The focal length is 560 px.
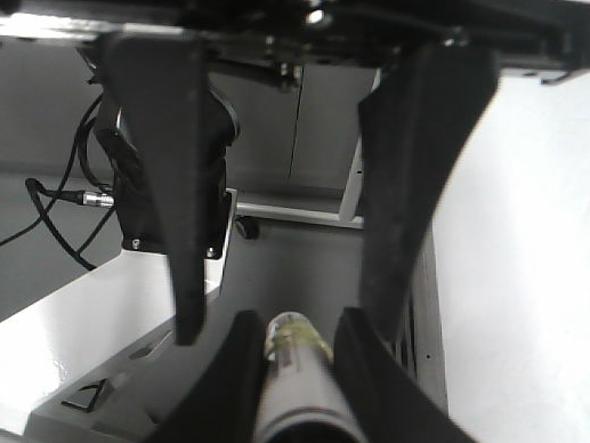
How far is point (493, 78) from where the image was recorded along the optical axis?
0.127m

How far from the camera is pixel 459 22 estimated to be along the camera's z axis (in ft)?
0.402

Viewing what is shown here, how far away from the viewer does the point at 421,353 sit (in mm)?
396

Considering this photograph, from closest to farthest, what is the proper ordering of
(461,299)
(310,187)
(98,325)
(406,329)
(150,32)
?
(150,32) < (461,299) < (406,329) < (98,325) < (310,187)

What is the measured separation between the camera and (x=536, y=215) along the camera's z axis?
0.391 metres

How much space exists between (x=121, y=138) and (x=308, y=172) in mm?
890

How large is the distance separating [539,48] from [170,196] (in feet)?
0.293

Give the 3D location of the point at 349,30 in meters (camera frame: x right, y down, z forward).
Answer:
(0.012, -0.043, 0.125)

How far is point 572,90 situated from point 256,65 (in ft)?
1.191

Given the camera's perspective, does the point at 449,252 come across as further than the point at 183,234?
Yes

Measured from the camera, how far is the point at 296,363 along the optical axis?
94 millimetres

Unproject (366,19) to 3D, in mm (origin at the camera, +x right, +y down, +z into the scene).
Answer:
(16, -44, 121)

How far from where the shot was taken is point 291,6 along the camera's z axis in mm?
115

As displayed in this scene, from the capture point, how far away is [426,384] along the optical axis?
0.384 meters

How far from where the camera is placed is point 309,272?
1360mm

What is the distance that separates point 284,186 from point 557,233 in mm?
1006

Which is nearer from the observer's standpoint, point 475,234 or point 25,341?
point 475,234

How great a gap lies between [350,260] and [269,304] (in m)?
0.231

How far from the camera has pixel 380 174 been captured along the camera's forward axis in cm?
15.6

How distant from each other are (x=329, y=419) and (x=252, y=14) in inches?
3.26

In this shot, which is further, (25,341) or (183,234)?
(25,341)

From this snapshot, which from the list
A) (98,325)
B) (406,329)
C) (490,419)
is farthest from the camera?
(98,325)

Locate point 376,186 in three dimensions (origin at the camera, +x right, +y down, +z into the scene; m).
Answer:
(0.023, -0.010, 0.159)
